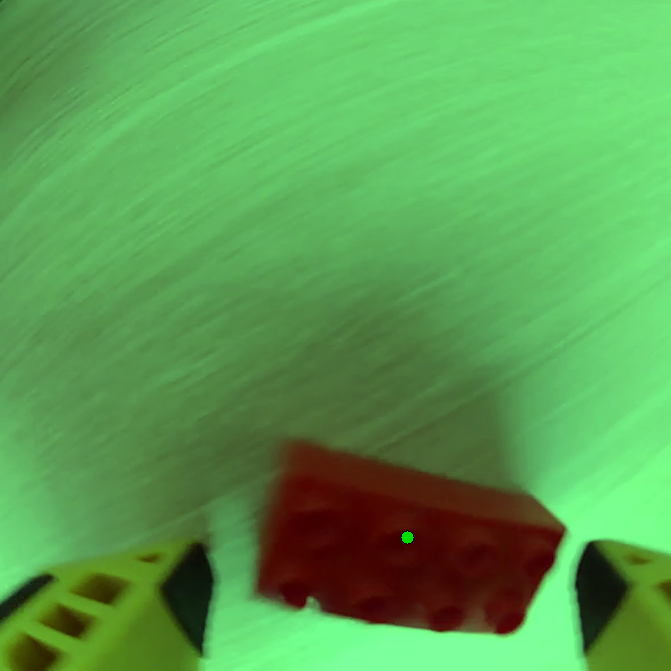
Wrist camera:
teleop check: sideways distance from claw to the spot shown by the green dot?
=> right: 0.001 m
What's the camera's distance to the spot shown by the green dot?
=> 0.081 m
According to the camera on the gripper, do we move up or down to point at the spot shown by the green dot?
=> up
